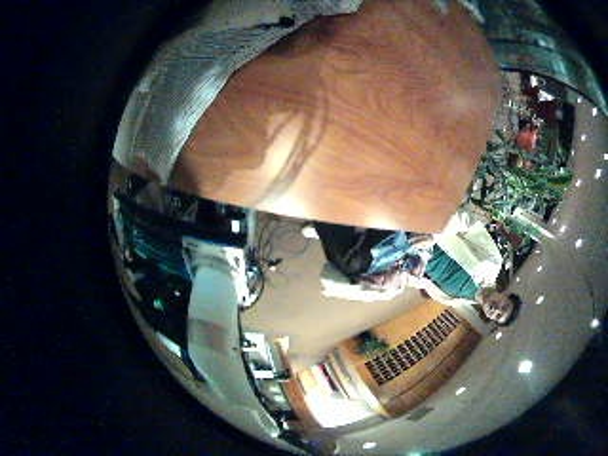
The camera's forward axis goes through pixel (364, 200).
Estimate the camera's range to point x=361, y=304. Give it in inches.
roughly 85.7 inches

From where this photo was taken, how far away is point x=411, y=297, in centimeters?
roughly 335.8 centimeters

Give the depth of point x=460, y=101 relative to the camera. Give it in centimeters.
roughly 20.6 centimeters

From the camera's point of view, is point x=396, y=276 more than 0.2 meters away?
yes

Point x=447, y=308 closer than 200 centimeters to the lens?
no

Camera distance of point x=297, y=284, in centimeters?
roughly 125.4 centimeters

